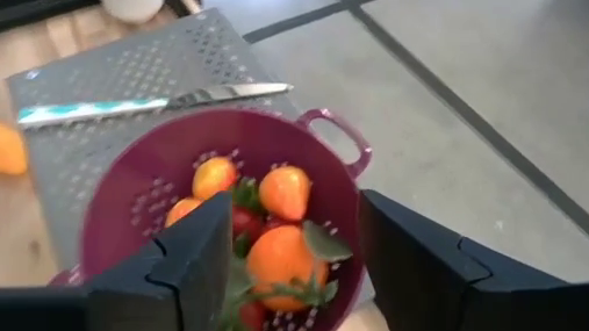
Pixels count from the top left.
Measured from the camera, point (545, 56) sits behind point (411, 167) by 0.39 m.
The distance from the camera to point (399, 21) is 1.95 m.
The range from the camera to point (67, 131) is 0.30 m.
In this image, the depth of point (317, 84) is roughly 1.68 m.
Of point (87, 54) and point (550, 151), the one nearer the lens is point (87, 54).
